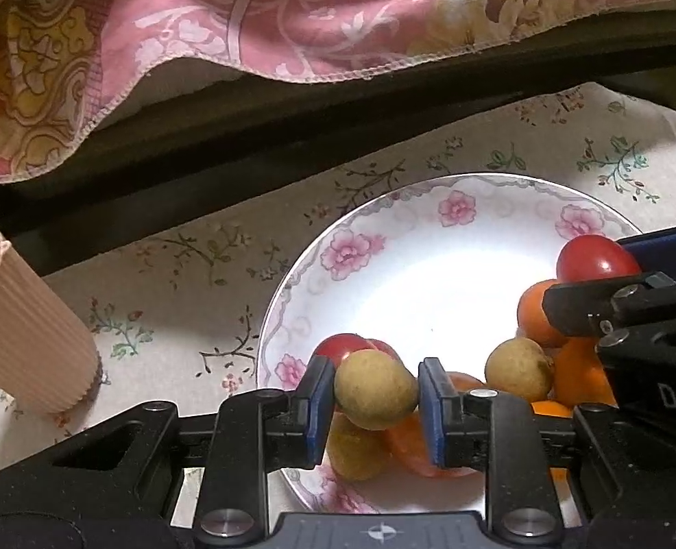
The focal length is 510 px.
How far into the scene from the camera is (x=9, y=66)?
7.96 inches

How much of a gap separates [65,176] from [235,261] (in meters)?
0.114

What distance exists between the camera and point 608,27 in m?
0.246

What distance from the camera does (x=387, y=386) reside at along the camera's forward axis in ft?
0.461

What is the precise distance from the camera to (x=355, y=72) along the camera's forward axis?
208mm

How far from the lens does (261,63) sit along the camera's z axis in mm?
200

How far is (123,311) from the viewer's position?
28.1 cm

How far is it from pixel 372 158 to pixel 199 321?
12.6cm

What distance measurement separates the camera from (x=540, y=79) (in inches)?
9.81

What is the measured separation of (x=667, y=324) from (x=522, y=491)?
0.177 ft

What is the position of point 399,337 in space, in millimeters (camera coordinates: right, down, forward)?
(28, 29, 229)

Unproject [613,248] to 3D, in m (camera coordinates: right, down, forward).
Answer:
(0.094, -0.008, 0.157)

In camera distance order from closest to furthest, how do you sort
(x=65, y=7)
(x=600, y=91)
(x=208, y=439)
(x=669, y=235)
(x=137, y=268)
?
(x=208, y=439)
(x=669, y=235)
(x=65, y=7)
(x=600, y=91)
(x=137, y=268)

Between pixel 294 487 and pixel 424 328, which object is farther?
pixel 424 328

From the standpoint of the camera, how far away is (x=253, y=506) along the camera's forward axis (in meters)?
0.068

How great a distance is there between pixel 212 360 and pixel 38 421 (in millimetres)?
115

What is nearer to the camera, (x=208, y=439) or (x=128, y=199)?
(x=208, y=439)

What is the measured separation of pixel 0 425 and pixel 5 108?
0.585 feet

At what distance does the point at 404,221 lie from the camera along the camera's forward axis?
24.7 centimetres

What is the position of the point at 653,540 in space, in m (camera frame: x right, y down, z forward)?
(0.039, 0.035, 0.050)

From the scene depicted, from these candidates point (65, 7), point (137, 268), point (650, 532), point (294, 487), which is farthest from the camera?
point (137, 268)

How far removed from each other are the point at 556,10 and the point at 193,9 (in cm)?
16.9

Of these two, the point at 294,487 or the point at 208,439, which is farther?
the point at 294,487
